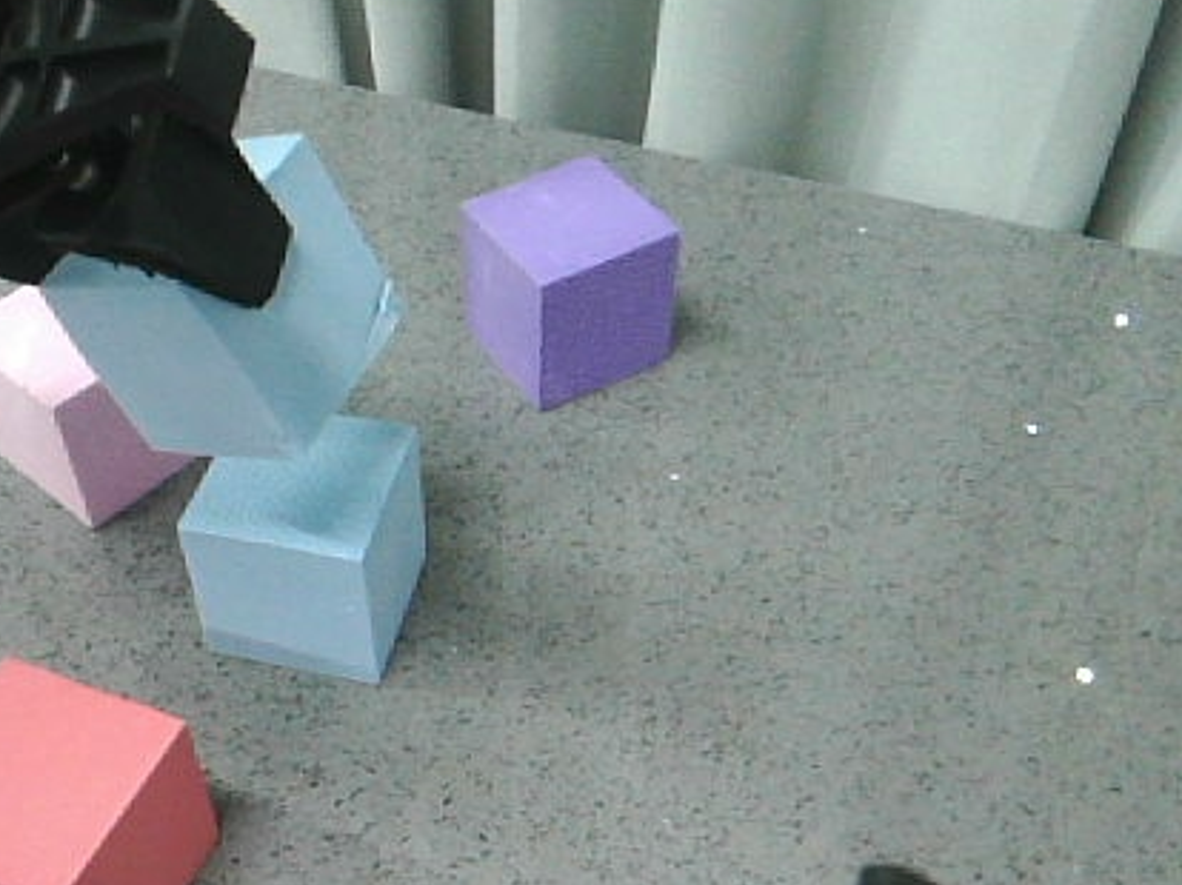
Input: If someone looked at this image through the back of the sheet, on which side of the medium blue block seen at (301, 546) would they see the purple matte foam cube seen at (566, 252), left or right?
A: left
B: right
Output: A
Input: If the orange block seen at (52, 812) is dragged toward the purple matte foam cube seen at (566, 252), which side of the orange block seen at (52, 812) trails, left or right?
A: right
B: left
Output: B
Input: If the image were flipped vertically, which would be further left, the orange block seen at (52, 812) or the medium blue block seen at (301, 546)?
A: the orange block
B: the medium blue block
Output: A
